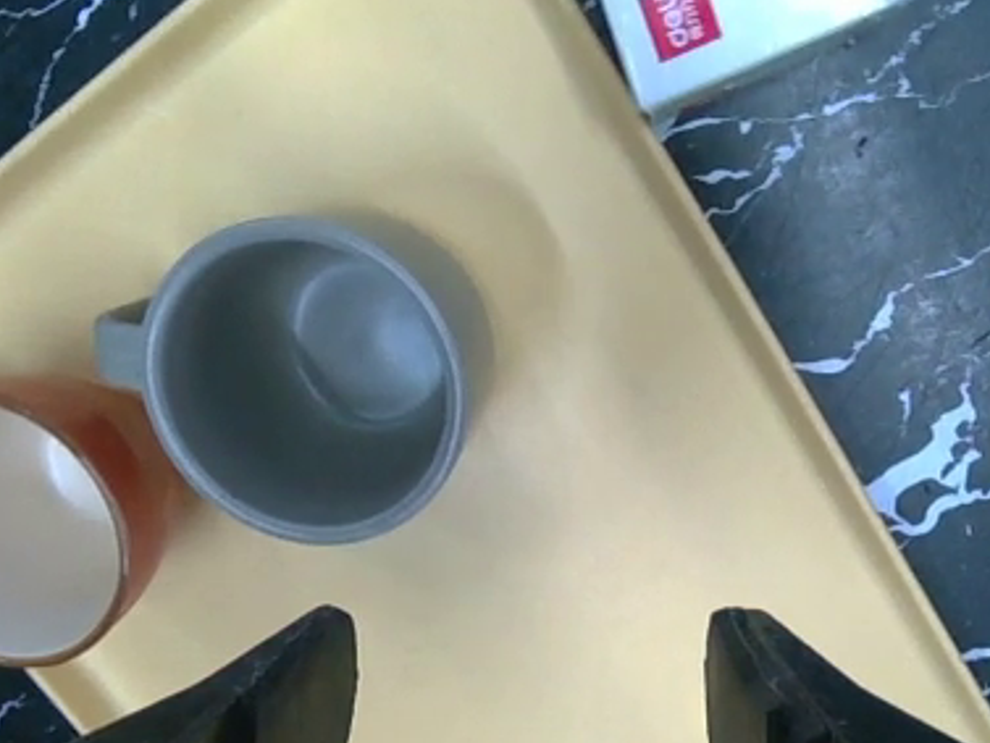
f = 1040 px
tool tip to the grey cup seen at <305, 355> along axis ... 10.4 cm.
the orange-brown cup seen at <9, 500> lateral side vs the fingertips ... Left.
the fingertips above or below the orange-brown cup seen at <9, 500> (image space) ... Below.
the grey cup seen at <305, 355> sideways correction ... Left: 5.7 cm.
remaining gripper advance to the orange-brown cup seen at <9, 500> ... 6.2 cm.
